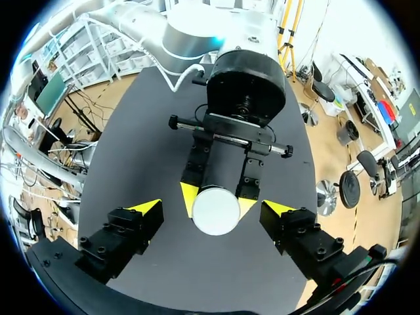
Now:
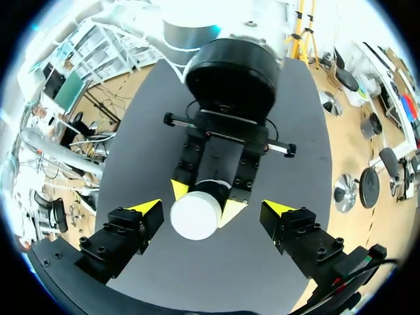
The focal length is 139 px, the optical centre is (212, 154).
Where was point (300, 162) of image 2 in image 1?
[286, 167]
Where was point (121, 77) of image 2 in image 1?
[100, 85]
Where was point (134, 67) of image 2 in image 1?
[114, 75]
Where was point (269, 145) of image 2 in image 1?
[271, 146]
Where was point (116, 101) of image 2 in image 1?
[95, 109]
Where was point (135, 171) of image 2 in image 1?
[121, 180]
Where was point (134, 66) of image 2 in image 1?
[114, 75]
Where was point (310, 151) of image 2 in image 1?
[294, 157]
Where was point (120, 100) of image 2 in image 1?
[99, 108]
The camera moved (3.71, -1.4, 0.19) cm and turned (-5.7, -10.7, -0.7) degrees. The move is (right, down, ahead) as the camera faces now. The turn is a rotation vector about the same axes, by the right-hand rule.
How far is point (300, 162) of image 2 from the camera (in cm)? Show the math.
In image 1: (286, 167)
Lens distortion: too large to triangulate
Estimated depth ≈ 27.8 cm
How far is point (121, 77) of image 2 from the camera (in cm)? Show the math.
In image 1: (100, 85)
Lens distortion: too large to triangulate
Estimated depth ≈ 195.7 cm
